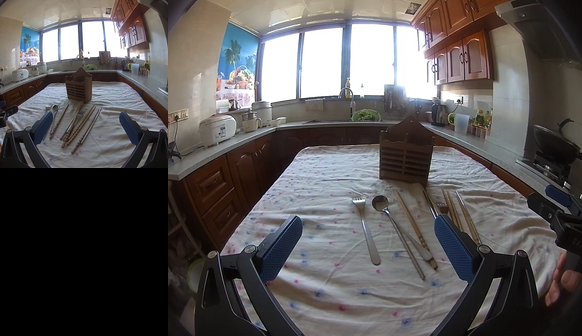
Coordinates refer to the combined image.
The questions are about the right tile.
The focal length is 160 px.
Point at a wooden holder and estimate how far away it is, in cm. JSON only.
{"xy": [406, 155], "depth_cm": 41.8}
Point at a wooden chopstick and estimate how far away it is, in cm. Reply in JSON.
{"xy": [413, 224], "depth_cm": 28.2}
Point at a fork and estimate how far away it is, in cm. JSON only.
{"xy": [366, 227], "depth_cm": 27.8}
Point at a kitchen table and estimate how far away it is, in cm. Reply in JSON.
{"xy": [333, 181], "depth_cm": 44.7}
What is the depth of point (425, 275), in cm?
18.0
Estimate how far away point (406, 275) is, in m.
0.183
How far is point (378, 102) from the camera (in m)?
1.837
